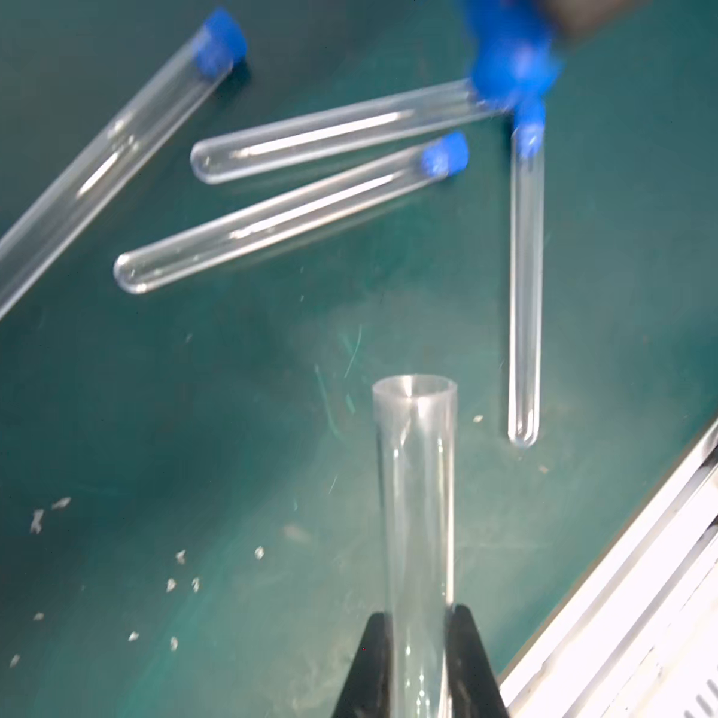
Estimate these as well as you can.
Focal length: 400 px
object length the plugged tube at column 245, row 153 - 14 centimetres.
